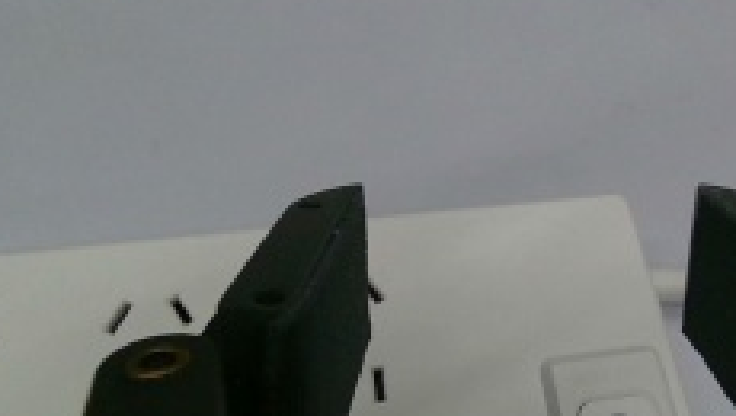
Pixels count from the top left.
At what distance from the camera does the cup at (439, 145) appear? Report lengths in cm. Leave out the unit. No cup visible
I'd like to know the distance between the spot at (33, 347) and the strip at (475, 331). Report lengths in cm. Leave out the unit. 9.9
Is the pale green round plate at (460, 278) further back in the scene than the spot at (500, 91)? Not in view
